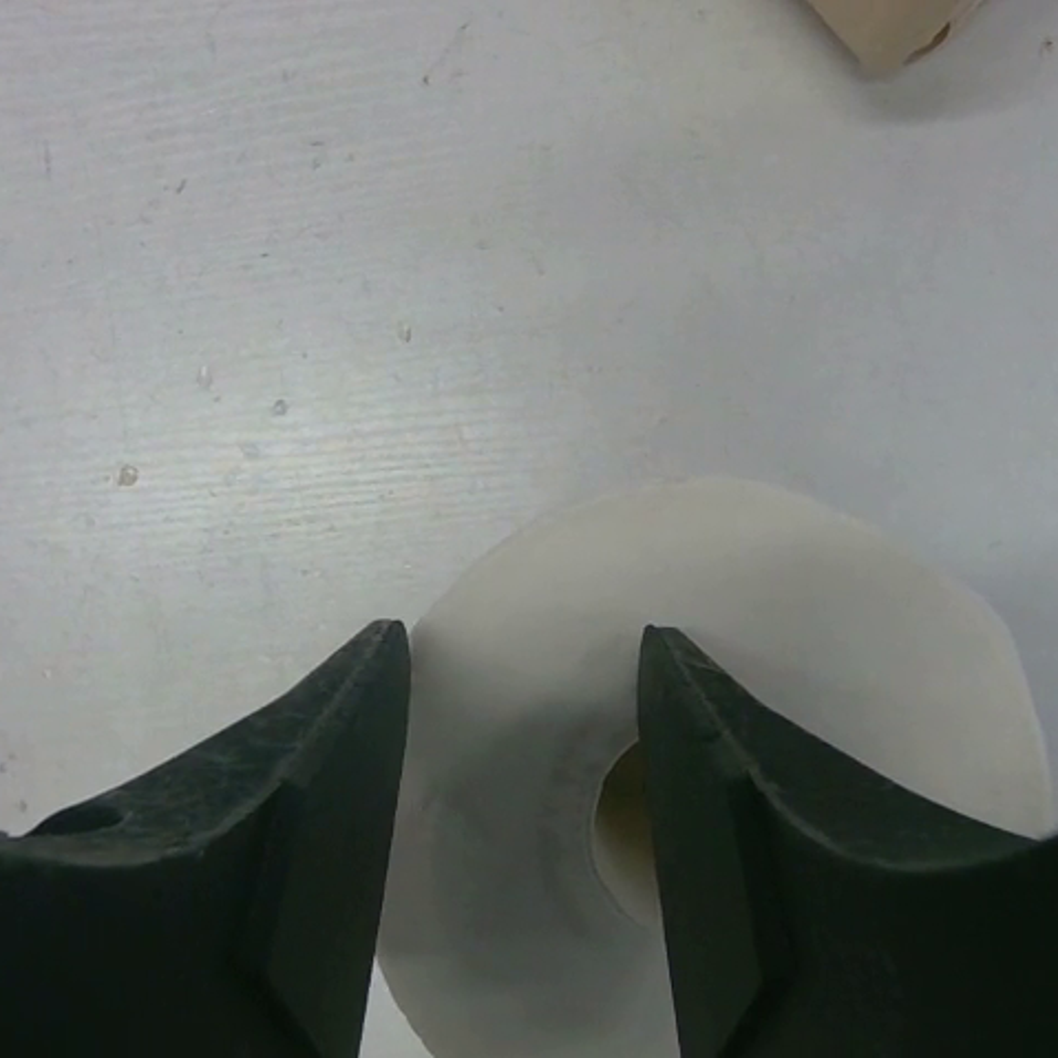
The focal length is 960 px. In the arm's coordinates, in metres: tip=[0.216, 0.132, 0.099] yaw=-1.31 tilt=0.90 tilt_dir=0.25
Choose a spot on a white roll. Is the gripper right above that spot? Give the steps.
White roll: at (568, 986)
Where the gripper would land: (521, 607)
Error right in the picture ≈ 0.008 m
Error up in the picture ≈ -0.053 m
Picture right, in the arm's axes = (cos(yaw), sin(yaw)) = (cos(-1.31), sin(-1.31)) = (0.258, -0.966)
Picture up, in the arm's axes = (-sin(yaw), cos(yaw)) = (0.966, 0.258)
Move = error right * picture right + error up * picture up = 0.008 * (0.258, -0.966) + (-0.053) * (0.966, 0.258) = (-0.049, -0.021) m
Target = tip + move = (0.216, 0.132) + (-0.049, -0.021) = (0.167, 0.111) m
Length of the move = sqrt((-0.049)^2 + (-0.021)^2) = 0.053 m
Lined up (within 0.02 m)? 0.053 >= 0.02, so no
